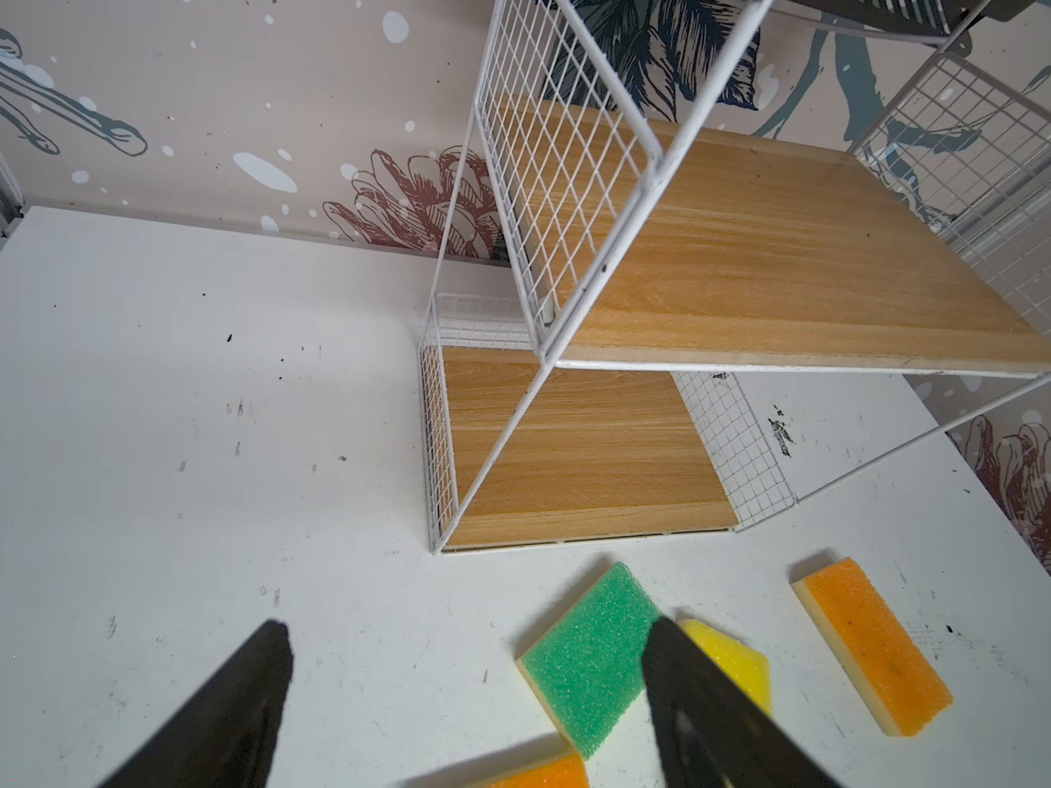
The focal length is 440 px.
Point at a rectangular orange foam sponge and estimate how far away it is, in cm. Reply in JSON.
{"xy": [902, 687], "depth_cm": 37.0}
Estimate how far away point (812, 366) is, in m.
0.202
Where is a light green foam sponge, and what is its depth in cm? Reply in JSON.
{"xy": [582, 666], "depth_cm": 32.2}
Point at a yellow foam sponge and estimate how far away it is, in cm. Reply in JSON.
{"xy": [736, 658], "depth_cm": 35.0}
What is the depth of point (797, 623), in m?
0.401
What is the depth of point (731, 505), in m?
0.434
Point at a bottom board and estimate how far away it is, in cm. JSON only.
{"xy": [604, 466], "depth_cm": 42.7}
